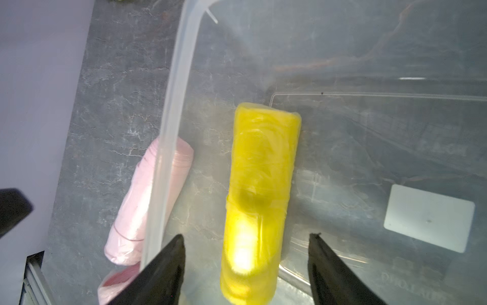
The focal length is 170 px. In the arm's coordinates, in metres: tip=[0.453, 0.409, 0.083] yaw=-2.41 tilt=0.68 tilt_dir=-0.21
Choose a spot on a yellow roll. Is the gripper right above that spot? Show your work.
Yellow roll: pixel (266, 128)
Going straight down, the gripper lands at: (255, 235)
Offset right in the image ≈ 0.008 m
Offset up in the image ≈ 0.064 m
Image right, in the arm's axes = (cos(yaw), sin(yaw)) = (cos(-2.41), sin(-2.41)) = (-0.744, -0.668)
Image up, in the arm's axes = (-sin(yaw), cos(yaw)) = (0.668, -0.744)
Move = offset right × image right + offset up × image up = 0.008 × (-0.744, -0.668) + 0.064 × (0.668, -0.744) = (0.037, -0.053) m
Target = tip + move = (0.453, 0.409) + (0.037, -0.053) = (0.490, 0.356) m
Length of the move = √(0.037² + (-0.053)²) = 0.065 m
Lined up (within 0.02 m)? 0.065 ≥ 0.02, so no
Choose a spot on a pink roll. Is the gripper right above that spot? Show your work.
Pink roll: pixel (127, 231)
Going straight down, the gripper lands at: (255, 235)
Offset right in the image ≈ -0.143 m
Offset up in the image ≈ -0.023 m (as if seen from straight overhead; perspective puts the point's pixel above the landing spot)
Image right, in the arm's axes = (cos(yaw), sin(yaw)) = (cos(-2.41), sin(-2.41)) = (-0.744, -0.668)
Image up, in the arm's axes = (-sin(yaw), cos(yaw)) = (0.668, -0.744)
Move = offset right × image right + offset up × image up = -0.143 × (-0.744, -0.668) + (-0.023) × (0.668, -0.744) = (0.091, 0.113) m
Target = tip + move = (0.453, 0.409) + (0.091, 0.113) = (0.544, 0.522) m
Length of the move = √(0.091² + 0.113²) = 0.145 m
Lined up (within 0.02 m)? 0.145 ≥ 0.02, so no
